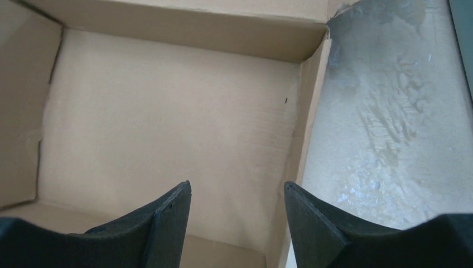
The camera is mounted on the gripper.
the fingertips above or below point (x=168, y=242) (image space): Above
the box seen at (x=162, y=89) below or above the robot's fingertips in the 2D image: Above
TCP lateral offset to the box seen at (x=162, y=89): Left 7 centimeters
